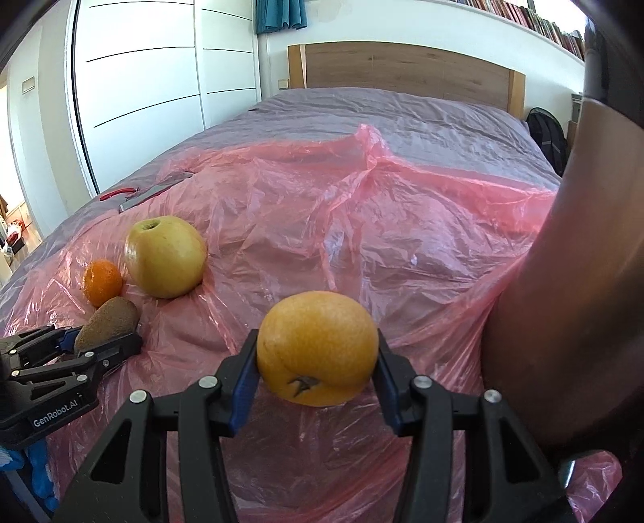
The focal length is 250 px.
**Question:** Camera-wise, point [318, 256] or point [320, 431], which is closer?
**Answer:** Point [320, 431]

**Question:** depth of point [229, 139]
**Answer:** 56.0 cm

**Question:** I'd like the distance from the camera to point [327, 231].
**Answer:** 17.8 cm

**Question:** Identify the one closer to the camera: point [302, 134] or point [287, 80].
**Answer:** Point [302, 134]

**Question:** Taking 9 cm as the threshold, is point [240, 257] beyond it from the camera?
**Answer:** Yes

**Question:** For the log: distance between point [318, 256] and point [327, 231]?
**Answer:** 2.4 cm

